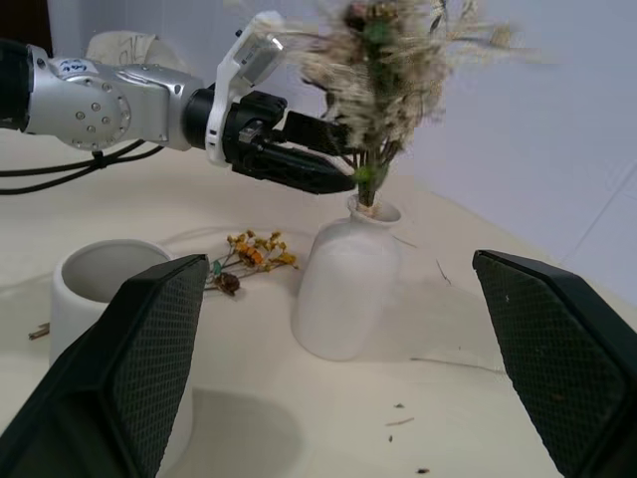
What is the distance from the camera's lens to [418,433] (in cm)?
30.5

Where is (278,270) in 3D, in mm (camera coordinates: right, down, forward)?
(-38, 38, 437)

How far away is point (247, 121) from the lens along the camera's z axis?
283 mm

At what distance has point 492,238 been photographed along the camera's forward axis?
66.0 centimetres

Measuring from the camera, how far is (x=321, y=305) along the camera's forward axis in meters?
0.324

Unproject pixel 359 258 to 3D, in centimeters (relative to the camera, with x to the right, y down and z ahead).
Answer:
(3.6, 1.7, 29.8)

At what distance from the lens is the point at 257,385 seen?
12.16 inches

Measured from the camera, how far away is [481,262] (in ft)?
0.332

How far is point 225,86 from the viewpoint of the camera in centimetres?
27.7

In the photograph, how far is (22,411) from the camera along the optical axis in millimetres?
53

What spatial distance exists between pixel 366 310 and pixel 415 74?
17.9 cm

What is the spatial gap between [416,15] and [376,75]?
35mm

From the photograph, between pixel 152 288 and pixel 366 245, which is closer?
pixel 152 288

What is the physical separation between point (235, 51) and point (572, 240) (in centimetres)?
59.5

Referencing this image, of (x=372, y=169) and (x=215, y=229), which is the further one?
(x=215, y=229)

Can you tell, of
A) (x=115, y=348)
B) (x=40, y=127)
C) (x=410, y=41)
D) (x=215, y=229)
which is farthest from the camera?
(x=215, y=229)

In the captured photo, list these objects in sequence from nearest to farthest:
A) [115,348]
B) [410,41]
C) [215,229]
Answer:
[115,348], [410,41], [215,229]

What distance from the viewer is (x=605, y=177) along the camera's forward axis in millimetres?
565

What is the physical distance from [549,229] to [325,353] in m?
0.490

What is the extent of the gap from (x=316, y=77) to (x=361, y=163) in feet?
0.218

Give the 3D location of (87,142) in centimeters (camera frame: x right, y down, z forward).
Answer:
(-16.0, -6.6, 27.7)

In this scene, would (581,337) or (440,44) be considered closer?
(581,337)
